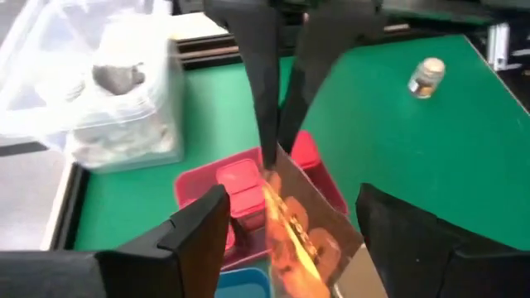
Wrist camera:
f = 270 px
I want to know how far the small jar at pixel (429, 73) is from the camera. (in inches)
16.9 inches

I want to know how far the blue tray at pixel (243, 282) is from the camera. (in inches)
12.7 inches

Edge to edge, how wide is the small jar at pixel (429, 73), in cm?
4.1 centimeters

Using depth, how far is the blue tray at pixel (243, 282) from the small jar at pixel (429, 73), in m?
0.420 meters

